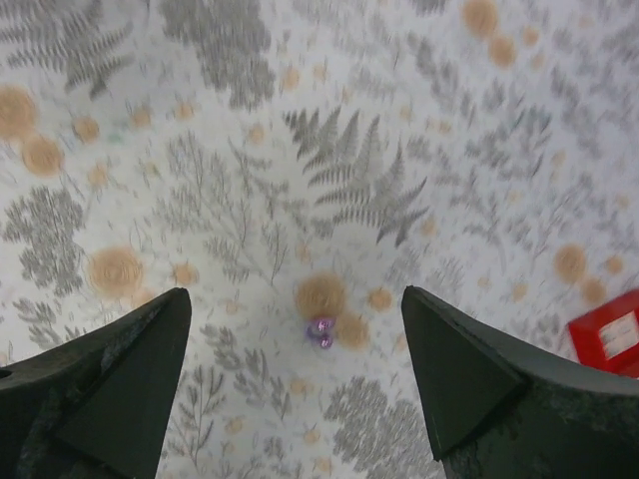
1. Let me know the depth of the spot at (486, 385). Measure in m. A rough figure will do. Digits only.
0.08
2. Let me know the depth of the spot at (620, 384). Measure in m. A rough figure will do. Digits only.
0.07
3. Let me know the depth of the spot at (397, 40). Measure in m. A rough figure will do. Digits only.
0.40
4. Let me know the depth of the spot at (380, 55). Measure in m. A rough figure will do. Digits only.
0.40
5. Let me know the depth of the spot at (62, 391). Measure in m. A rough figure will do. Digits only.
0.07
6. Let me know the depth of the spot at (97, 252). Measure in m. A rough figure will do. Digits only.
0.33
